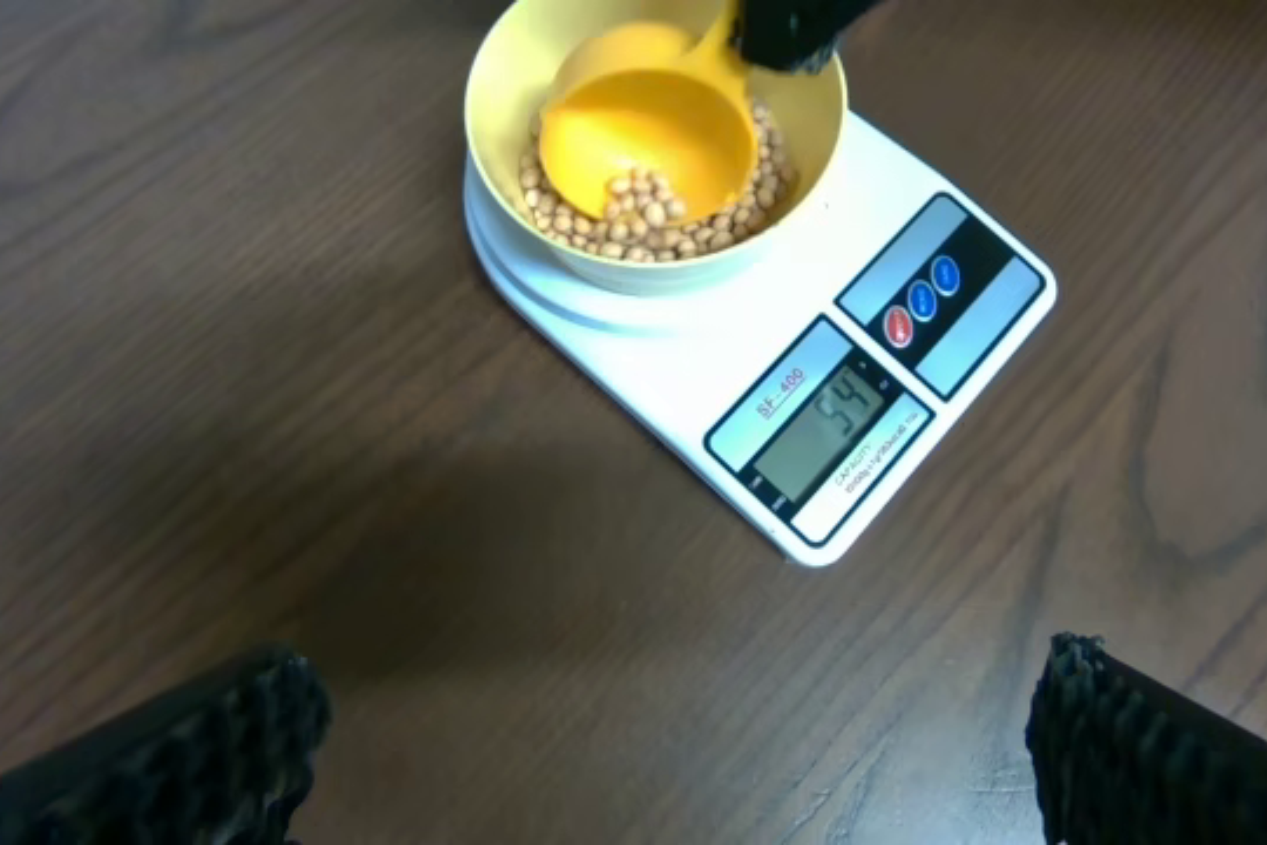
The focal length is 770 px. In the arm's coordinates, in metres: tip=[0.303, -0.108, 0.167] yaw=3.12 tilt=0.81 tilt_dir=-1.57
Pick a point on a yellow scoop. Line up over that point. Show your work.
Yellow scoop: pixel (648, 109)
Going straight down, the gripper lands at: (689, 702)
Error right in the image ≈ -0.013 m
Error up in the image ≈ 0.167 m
Image right, in the arm's axes = (cos(yaw), sin(yaw)) = (cos(3.12), sin(3.12)) = (-1.000, 0.022)
Image up, in the arm's axes = (-sin(yaw), cos(yaw)) = (-0.022, -1.000)
Move = error right · image right + error up · image up = -0.013 · (-1.000, 0.022) + 0.167 · (-0.022, -1.000) = (0.009, -0.167) m
Target = tip + move = (0.303, -0.108) + (0.009, -0.167) = (0.312, -0.275) m
Distance to move = √(0.009² + (-0.167)²) = 0.167 m
Lined up before moving (within 0.02 m)? 0.167 ≥ 0.02, so no
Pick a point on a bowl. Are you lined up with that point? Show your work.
Bowl: pixel (503, 106)
Going straight down, the gripper lands at: (689, 702)
Error right in the image ≈ -0.063 m
Error up in the image ≈ 0.186 m
Image right, in the arm's axes = (cos(yaw), sin(yaw)) = (cos(3.12), sin(3.12)) = (-1.000, 0.022)
Image up, in the arm's axes = (-sin(yaw), cos(yaw)) = (-0.022, -1.000)
Move = error right · image right + error up · image up = -0.063 · (-1.000, 0.022) + 0.186 · (-0.022, -1.000) = (0.059, -0.187) m
Target = tip + move = (0.303, -0.108) + (0.059, -0.187) = (0.362, -0.295) m
Distance to move = √(0.059² + (-0.187)²) = 0.196 m
Lined up (within 0.02 m)? 0.196 ≥ 0.02, so no
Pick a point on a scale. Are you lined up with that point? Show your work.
Scale: pixel (801, 374)
Going straight down, the gripper lands at: (689, 702)
Error right in the image ≈ 0.040 m
Error up in the image ≈ 0.110 m
Image right, in the arm's axes = (cos(yaw), sin(yaw)) = (cos(3.12), sin(3.12)) = (-1.000, 0.022)
Image up, in the arm's axes = (-sin(yaw), cos(yaw)) = (-0.022, -1.000)
Move = error right · image right + error up · image up = 0.040 · (-1.000, 0.022) + 0.110 · (-0.022, -1.000) = (-0.042, -0.109) m
Target = tip + move = (0.303, -0.108) + (-0.042, -0.109) = (0.261, -0.217) m
Distance to move = √((-0.042)² + (-0.109)²) = 0.117 m
Lined up (within 0.02 m)? 0.117 ≥ 0.02, so no
